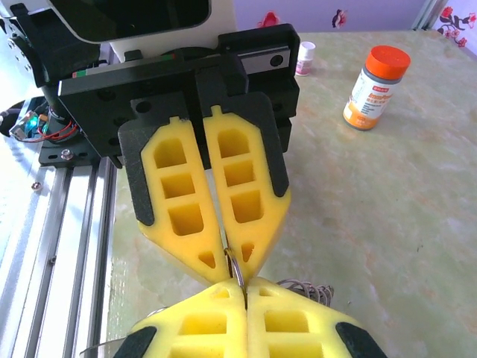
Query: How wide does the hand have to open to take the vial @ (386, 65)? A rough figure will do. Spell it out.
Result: fifty-one millimetres
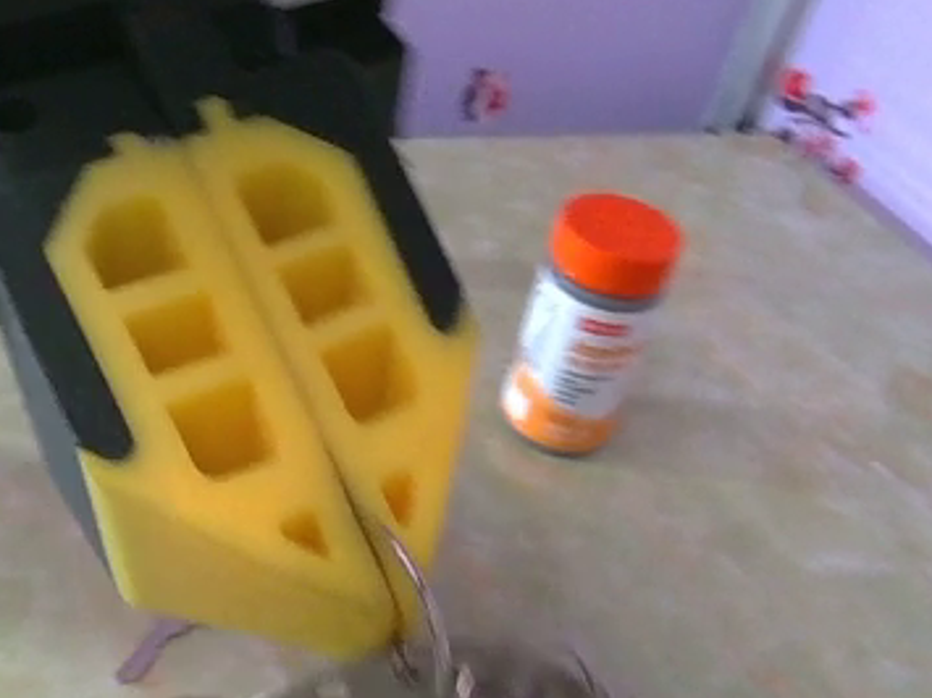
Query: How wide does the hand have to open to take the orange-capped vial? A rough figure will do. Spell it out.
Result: fifty-three millimetres
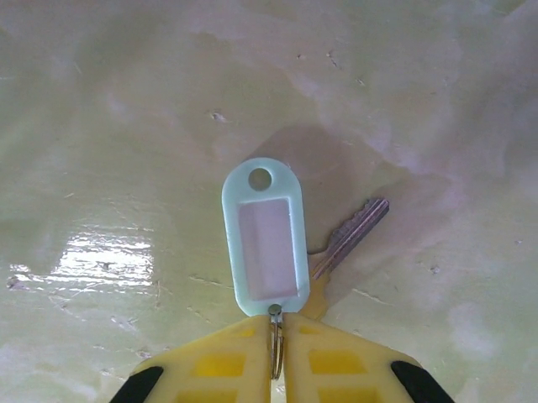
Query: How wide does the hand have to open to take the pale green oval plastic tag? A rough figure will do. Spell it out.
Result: twenty-two millimetres
